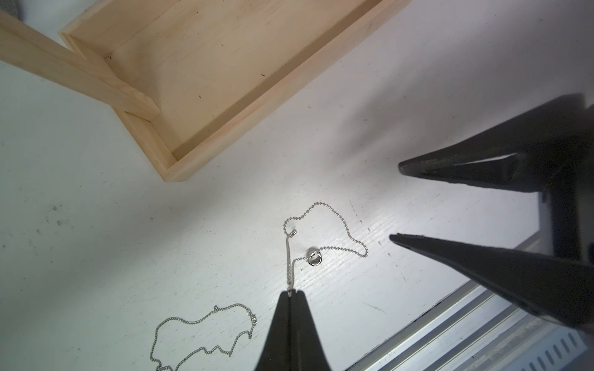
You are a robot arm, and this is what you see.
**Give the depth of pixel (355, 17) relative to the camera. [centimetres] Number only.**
22.2

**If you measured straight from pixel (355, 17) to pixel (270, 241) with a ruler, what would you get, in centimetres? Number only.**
24.2

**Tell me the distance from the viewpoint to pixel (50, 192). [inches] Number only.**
8.4

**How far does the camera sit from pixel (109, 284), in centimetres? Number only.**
21.7

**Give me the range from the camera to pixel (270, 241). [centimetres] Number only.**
22.3

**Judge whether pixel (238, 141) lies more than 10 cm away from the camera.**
yes

